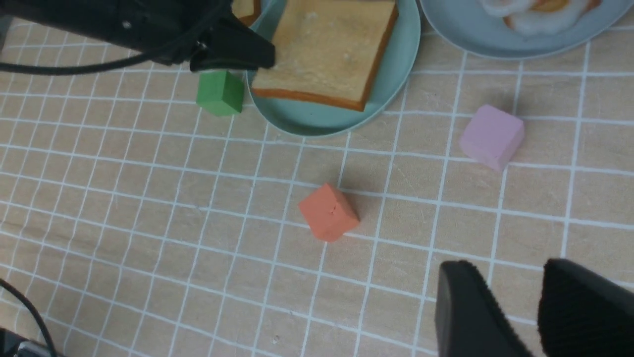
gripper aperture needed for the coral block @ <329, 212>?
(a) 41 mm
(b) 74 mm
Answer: a
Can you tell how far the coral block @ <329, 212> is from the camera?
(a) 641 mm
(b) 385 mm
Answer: b
